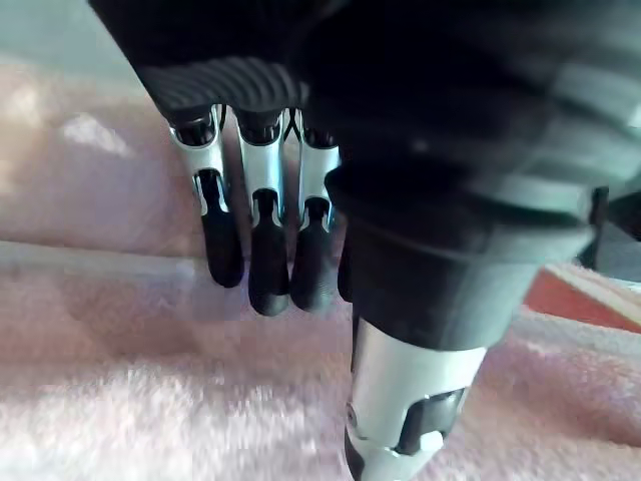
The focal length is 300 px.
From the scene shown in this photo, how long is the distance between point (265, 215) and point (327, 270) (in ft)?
0.111

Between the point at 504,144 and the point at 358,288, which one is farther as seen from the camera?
the point at 358,288

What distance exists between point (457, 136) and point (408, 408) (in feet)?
0.213

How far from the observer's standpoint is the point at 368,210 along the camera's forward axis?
6.2 cm

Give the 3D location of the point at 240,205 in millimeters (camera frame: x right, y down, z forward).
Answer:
(-39, -19, 132)

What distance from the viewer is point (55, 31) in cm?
13.5

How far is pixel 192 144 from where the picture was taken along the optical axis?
113 millimetres

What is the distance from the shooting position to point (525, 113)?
0.150 feet

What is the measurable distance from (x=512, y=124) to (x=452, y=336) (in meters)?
0.043

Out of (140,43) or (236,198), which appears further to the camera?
(236,198)

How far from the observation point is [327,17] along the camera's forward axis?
5.1 centimetres

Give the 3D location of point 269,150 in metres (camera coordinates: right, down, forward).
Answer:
(-0.023, -0.038, 0.117)

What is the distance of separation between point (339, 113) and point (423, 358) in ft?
0.186

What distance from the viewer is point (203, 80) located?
0.075m

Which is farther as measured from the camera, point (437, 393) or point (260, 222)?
point (260, 222)

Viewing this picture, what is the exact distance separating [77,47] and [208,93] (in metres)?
0.114

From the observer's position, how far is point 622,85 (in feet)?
0.145

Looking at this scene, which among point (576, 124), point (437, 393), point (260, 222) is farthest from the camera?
point (260, 222)

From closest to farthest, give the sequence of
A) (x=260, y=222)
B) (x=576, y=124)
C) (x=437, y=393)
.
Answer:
(x=576, y=124), (x=437, y=393), (x=260, y=222)

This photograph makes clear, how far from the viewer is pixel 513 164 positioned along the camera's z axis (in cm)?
5.0

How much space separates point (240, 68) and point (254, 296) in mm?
82

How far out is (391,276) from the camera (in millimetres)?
66

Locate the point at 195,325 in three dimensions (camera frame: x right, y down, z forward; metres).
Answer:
(-0.053, 0.030, 0.120)
